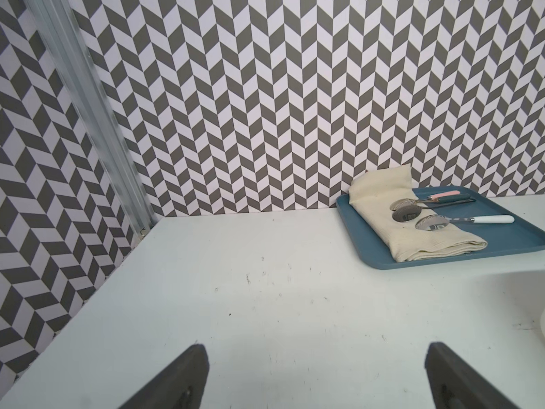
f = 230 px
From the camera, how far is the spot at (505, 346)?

19.5 centimetres or so.

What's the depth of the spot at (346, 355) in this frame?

The depth is 21.1 centimetres.

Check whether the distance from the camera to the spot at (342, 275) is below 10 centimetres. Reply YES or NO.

NO

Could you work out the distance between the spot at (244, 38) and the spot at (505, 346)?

I get 50.8 centimetres.

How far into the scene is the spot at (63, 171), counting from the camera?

I'd say 37.6 centimetres.

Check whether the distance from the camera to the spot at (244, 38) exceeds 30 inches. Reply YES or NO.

NO

